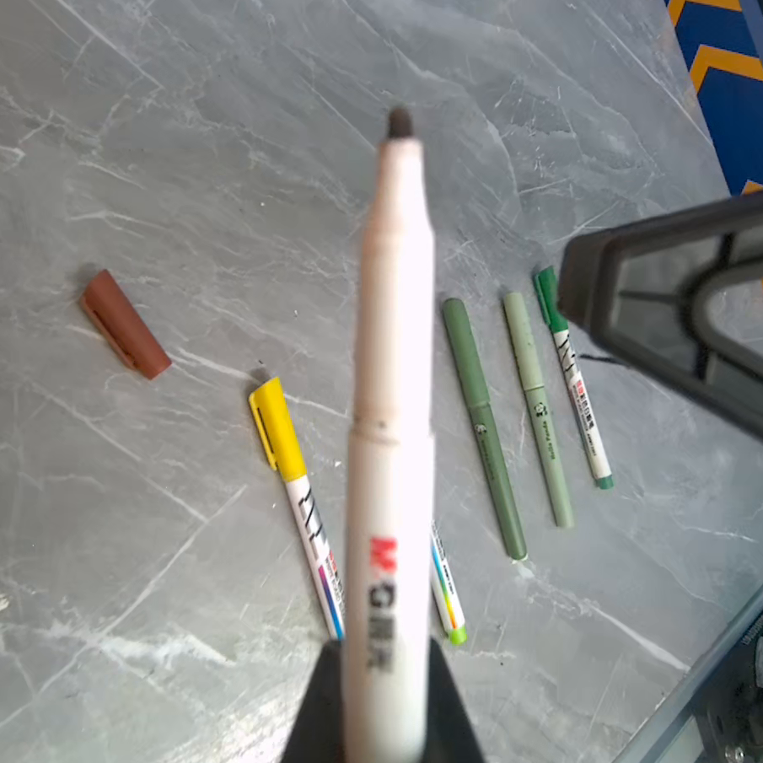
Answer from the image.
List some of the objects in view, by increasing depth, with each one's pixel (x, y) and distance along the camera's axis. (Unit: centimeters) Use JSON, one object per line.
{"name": "brown pen cap", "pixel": [102, 299], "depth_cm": 21.4}
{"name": "yellow marker pen", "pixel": [267, 403], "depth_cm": 24.3}
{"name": "dark green pen", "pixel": [471, 376], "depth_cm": 31.8}
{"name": "light green pen", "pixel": [528, 366], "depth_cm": 34.9}

